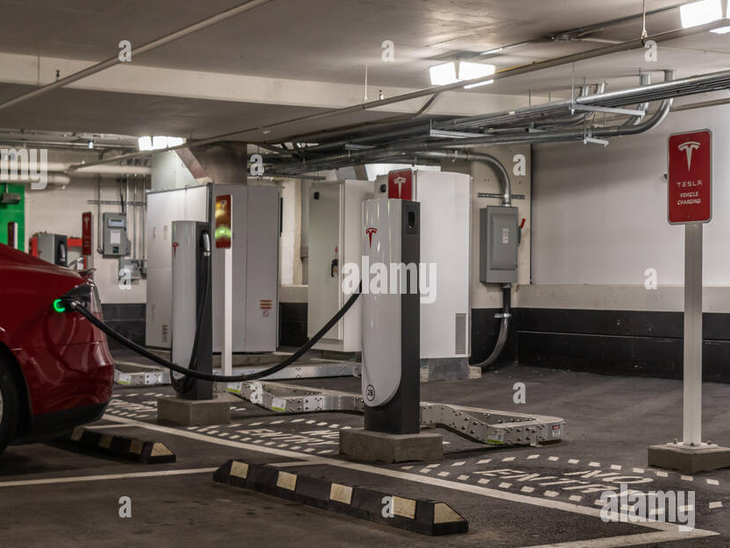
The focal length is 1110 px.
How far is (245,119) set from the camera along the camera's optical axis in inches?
605

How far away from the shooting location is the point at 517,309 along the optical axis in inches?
655

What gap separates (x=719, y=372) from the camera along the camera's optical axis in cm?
1355

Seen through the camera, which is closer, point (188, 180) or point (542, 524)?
point (542, 524)

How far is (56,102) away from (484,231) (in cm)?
606

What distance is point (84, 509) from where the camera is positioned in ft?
17.8

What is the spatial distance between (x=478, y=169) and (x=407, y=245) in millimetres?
9341

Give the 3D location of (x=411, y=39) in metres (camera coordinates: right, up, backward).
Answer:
(0.49, 2.44, -11.68)

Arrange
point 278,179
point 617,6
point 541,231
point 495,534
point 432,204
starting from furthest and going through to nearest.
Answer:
1. point 278,179
2. point 541,231
3. point 432,204
4. point 617,6
5. point 495,534

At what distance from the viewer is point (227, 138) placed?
16838 mm

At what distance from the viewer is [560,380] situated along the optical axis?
556 inches

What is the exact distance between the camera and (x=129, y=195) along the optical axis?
78.7 feet

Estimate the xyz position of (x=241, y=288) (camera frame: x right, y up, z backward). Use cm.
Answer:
(-183, -22, -1647)

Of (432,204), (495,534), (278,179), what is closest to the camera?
(495,534)

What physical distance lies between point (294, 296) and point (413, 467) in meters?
13.4

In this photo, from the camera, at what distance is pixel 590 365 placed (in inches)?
609

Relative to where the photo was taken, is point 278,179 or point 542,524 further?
point 278,179

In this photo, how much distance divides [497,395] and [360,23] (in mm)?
4327

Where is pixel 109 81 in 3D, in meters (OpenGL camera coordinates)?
(-2.97, 2.23, -13.07)

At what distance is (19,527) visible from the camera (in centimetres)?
499

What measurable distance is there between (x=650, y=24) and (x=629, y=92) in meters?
1.20

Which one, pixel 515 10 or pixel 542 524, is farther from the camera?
pixel 515 10

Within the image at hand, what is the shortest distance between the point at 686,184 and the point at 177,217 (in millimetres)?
11276
